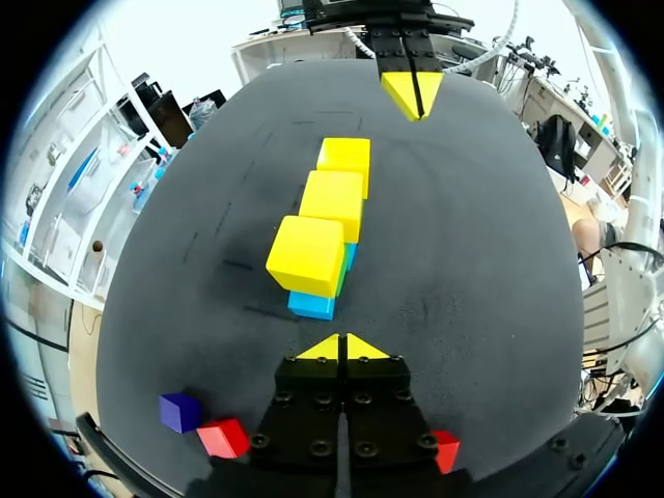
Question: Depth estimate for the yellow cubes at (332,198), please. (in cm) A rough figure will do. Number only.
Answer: 11

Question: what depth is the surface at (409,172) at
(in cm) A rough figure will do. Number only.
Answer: 23

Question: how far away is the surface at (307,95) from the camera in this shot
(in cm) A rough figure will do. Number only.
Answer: 33

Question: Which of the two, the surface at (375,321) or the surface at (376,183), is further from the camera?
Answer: surface at (376,183)

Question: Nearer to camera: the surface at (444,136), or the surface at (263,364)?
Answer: surface at (263,364)

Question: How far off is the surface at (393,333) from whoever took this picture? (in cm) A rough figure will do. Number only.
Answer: 16

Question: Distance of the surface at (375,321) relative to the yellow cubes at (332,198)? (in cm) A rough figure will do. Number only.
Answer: 11

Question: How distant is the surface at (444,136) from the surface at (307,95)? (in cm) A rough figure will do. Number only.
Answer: 26

